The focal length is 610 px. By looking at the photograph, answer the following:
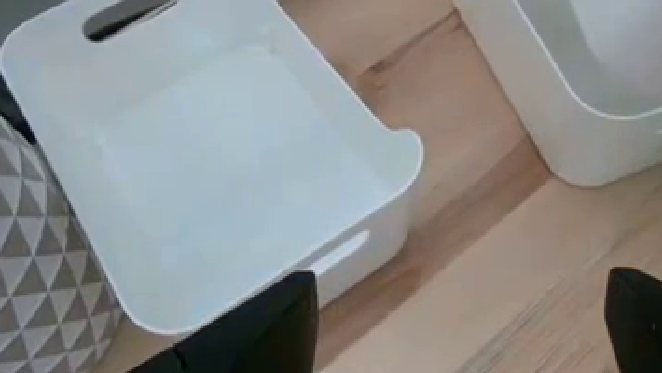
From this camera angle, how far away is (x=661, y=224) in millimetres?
307

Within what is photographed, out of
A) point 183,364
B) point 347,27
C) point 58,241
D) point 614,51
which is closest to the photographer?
point 183,364

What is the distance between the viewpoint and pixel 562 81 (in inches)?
10.68

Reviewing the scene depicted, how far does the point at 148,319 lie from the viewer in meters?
0.24

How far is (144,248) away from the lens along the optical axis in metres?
0.34

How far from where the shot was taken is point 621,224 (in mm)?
310

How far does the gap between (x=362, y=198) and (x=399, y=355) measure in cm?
8.9

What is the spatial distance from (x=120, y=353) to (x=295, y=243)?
0.337ft

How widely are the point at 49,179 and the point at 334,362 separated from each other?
0.15m

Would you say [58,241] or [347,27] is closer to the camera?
[58,241]

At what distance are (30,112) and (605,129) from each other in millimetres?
268

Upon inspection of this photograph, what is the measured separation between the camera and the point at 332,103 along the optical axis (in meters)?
0.34

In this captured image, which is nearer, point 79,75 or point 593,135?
point 593,135

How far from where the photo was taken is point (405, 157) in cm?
27.3

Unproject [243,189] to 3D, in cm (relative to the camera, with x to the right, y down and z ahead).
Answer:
(-4.8, 0.2, 35.2)

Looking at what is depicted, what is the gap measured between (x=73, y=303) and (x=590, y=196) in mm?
262

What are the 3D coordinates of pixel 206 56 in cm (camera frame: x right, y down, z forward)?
(-7.6, -8.1, 39.0)

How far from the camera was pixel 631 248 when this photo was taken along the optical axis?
0.996 ft

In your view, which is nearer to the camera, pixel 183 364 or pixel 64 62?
pixel 183 364

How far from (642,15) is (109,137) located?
11.82 inches

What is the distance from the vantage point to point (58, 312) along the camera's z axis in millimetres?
267

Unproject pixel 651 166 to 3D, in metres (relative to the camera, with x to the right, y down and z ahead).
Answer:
(0.183, -0.011, 0.324)

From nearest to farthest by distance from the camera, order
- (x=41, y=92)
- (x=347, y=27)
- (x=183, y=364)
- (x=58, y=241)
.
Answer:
(x=183, y=364) → (x=58, y=241) → (x=41, y=92) → (x=347, y=27)
